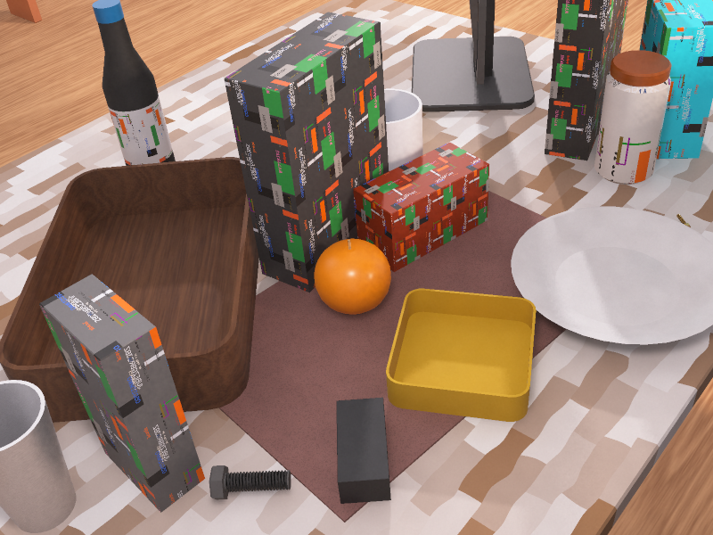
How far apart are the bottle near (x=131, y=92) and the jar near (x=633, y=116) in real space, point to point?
~56.0 centimeters
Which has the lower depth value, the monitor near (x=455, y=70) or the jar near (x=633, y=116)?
the jar
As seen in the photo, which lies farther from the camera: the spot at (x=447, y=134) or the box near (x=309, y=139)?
the spot at (x=447, y=134)
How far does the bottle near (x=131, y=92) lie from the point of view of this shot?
~90.4 centimeters
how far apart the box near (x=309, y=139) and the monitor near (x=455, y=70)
~50.0 centimeters
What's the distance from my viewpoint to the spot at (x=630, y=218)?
~84.5 centimeters
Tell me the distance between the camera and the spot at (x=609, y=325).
~74.4 centimeters
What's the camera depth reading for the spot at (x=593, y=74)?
~90.4 centimeters
